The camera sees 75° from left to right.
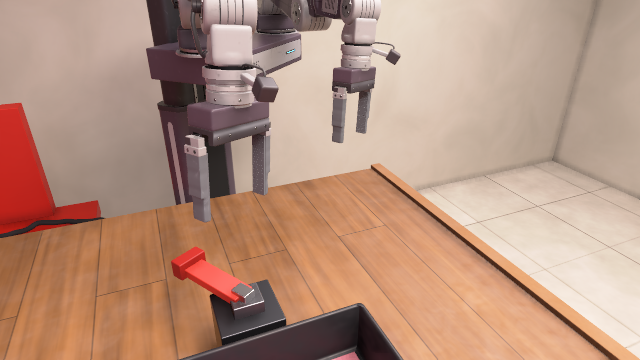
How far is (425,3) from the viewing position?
213.2 centimetres

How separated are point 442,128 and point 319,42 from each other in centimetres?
98.6

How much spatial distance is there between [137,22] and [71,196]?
81.6 cm

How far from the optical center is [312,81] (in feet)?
6.776

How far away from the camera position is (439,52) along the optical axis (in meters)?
2.291

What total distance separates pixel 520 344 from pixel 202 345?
1.634 feet

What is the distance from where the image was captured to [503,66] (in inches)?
99.10

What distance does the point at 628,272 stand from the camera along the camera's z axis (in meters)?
1.946

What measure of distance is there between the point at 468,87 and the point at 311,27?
170.0 centimetres

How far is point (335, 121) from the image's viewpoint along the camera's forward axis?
2.893 ft

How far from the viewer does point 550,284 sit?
1870 mm

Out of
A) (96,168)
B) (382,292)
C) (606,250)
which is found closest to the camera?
(382,292)

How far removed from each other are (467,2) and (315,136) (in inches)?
42.93

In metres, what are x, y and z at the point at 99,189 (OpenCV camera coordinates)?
(-0.998, 0.043, 1.876)

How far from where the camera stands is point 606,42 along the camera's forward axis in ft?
8.475

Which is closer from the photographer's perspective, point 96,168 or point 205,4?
point 205,4

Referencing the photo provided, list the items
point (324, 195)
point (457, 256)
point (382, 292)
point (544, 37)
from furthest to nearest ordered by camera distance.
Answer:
point (544, 37) → point (324, 195) → point (457, 256) → point (382, 292)

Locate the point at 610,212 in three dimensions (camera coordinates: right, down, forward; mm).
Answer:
(1701, 190, 2428)

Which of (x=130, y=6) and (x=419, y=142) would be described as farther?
(x=419, y=142)

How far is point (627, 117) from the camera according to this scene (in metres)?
2.547

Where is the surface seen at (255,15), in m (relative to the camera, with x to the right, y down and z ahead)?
(-0.079, -0.202, 0.508)

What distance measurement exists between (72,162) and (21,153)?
53.8cm

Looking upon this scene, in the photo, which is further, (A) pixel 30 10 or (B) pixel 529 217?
(B) pixel 529 217
